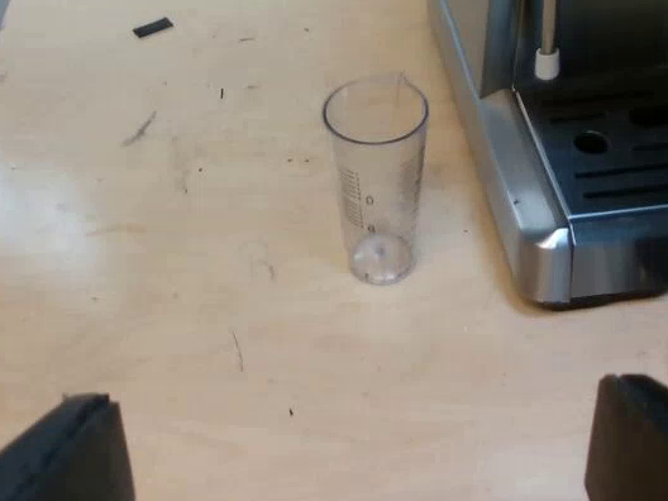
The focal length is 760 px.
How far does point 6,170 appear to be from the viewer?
54.1 cm

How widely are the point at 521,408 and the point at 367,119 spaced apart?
0.168 metres

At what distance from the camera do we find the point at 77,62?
0.623 m

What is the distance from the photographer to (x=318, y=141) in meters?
0.537

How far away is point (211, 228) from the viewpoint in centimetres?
48.9

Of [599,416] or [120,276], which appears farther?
[120,276]

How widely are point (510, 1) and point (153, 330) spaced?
0.892 feet

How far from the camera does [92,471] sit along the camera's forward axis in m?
0.103

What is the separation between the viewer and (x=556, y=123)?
44.6cm

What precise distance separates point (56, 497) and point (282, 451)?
11.76 inches

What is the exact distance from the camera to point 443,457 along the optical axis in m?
0.373

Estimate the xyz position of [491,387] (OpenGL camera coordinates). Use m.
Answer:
(0.082, -0.071, -0.396)

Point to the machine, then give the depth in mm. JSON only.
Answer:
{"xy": [557, 162], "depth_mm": 424}

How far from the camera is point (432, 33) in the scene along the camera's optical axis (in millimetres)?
613

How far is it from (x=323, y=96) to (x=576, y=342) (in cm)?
26.6

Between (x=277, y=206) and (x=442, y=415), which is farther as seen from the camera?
(x=277, y=206)

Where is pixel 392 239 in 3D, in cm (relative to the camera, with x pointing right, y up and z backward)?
(3.3, 0.6, -42.9)

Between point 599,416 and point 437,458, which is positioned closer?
point 599,416
